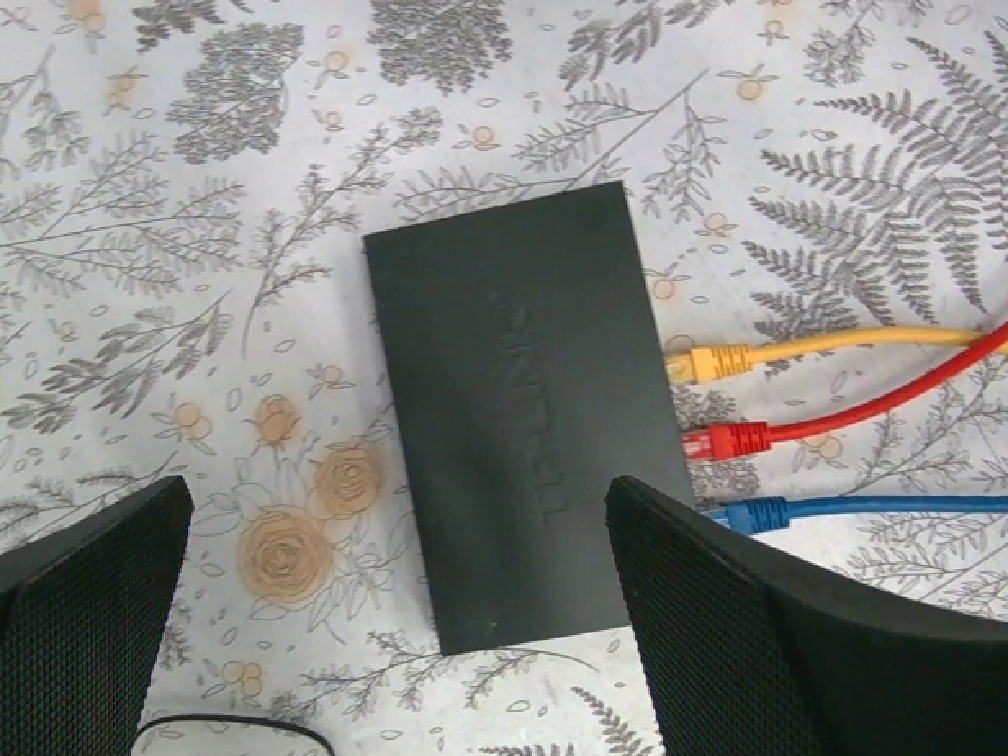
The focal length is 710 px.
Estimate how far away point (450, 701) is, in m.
0.276
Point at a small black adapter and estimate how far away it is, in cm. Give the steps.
Position in the image: (511, 293)
Edge pixels: (497, 208), (578, 632)
Span in the image = √((578 − 497)² + (632 − 208)²) = 432 px
Physical span ≈ 15.6 cm
Distance from the camera = focal length × physical span / span in the image = 710 × 15.6 / 432 = 25.6 cm
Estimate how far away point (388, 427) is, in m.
0.287
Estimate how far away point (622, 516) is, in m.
0.138
